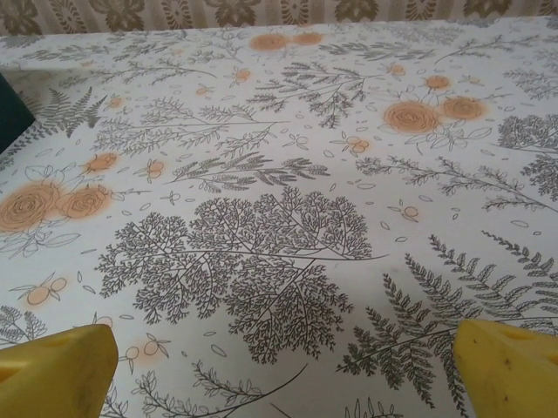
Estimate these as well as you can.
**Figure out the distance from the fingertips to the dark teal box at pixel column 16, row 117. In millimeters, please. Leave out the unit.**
311

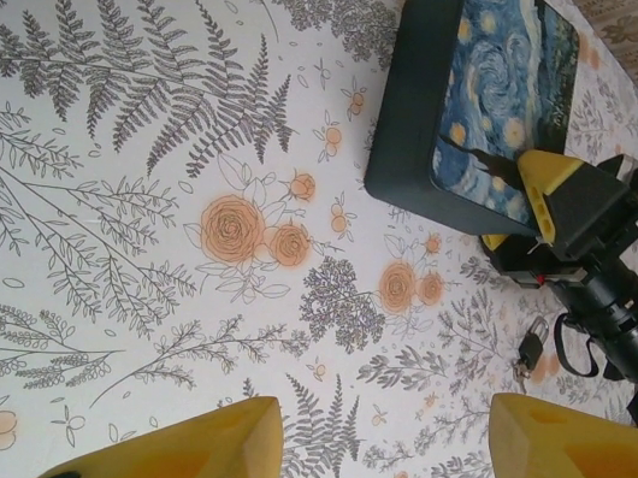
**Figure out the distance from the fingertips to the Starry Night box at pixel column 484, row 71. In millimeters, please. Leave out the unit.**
274

